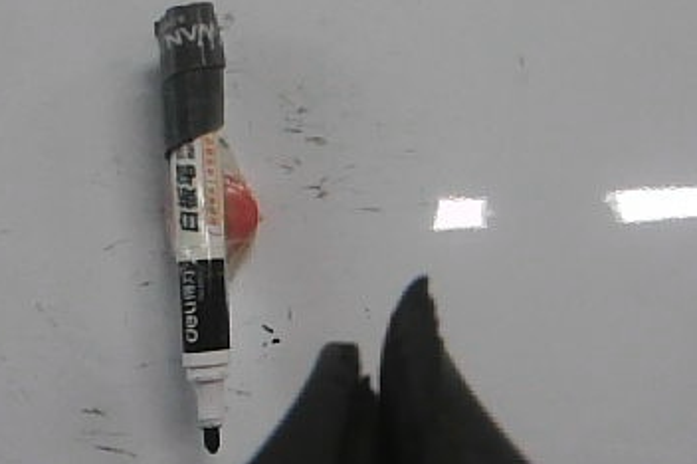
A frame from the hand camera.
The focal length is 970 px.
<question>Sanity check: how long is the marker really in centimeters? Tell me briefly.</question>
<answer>At its longest, the marker measures roughly 14cm.</answer>
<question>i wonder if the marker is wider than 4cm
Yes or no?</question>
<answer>no</answer>
